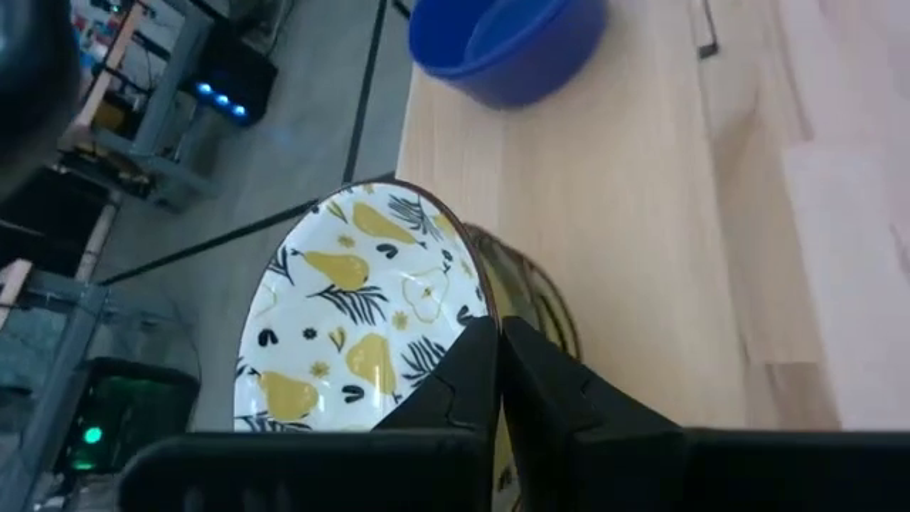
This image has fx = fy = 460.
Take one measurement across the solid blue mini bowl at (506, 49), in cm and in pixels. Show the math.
True span ~ 10.4 cm
Edges: (413, 54), (590, 54)
Span in pixels = 590 - 413 = 177 px
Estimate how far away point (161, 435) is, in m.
2.292
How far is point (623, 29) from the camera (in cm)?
25.6
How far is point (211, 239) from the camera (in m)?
3.103
